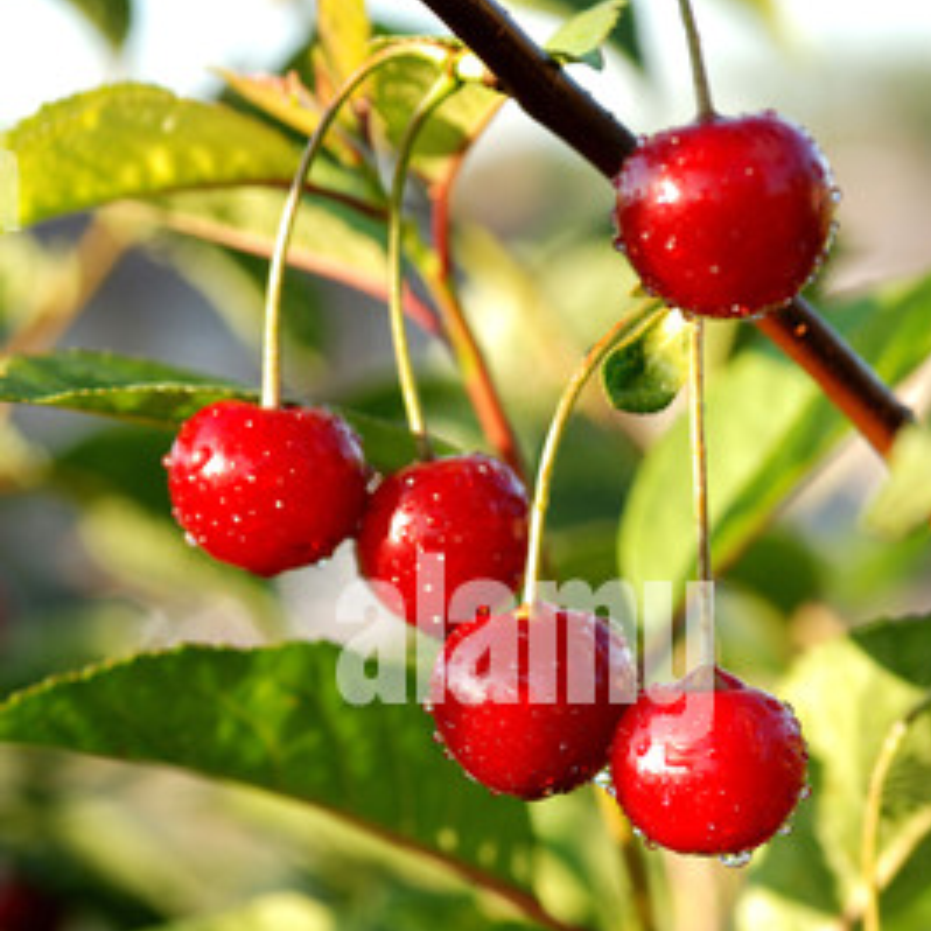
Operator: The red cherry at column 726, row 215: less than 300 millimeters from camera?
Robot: Yes.
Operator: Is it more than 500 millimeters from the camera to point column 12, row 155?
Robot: No.
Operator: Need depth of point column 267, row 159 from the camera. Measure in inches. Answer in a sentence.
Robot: From the lens, point column 267, row 159 is about 11.1 inches away.
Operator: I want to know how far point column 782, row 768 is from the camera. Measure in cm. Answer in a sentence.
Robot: The camera is separated from point column 782, row 768 by 23.7 centimeters.
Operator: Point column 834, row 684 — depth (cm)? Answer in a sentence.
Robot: Point column 834, row 684 appears at a camera distance of 29.4 centimeters.
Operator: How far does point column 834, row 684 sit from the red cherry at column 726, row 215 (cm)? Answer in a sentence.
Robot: A string stretched from the red cherry at column 726, row 215 to point column 834, row 684 would measure 8.6 centimeters.
